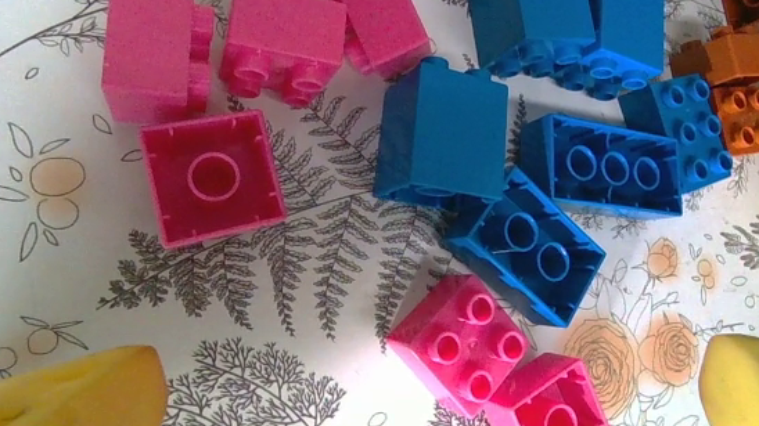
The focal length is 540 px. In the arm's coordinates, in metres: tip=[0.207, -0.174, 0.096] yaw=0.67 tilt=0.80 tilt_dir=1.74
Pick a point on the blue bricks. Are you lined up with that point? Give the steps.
Blue bricks: at (528, 150)
Spot straight below the gripper: (312, 339)
Error right in the picture ≈ 0.076 m
Error up in the picture ≈ 0.065 m
Picture right, in the arm's axes = (cos(yaw), sin(yaw)) = (cos(0.67), sin(0.67)) = (0.784, 0.621)
Picture up, in the arm's axes = (-sin(yaw), cos(yaw)) = (-0.621, 0.784)
Move = error right × picture right + error up × picture up = 0.076 × (0.784, 0.621) + 0.065 × (-0.621, 0.784) = (0.019, 0.098) m
Goal = tip + move = (0.207, -0.174) + (0.019, 0.098) = (0.226, -0.076) m
Distance to move = √(0.019² + 0.098²) = 0.100 m
Lined up (within 0.02 m)? 0.100 ≥ 0.02, so no
